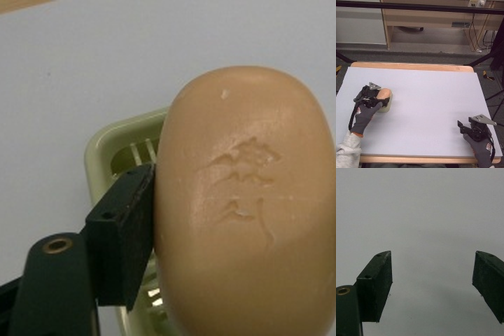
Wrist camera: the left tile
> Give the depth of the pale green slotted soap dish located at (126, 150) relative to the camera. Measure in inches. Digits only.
7.0
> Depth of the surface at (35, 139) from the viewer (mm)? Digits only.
216
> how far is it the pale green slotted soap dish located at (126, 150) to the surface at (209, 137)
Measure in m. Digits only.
0.102
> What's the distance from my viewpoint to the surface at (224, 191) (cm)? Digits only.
7.7
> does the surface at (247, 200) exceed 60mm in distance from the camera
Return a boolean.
True
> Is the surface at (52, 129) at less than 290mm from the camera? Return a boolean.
True
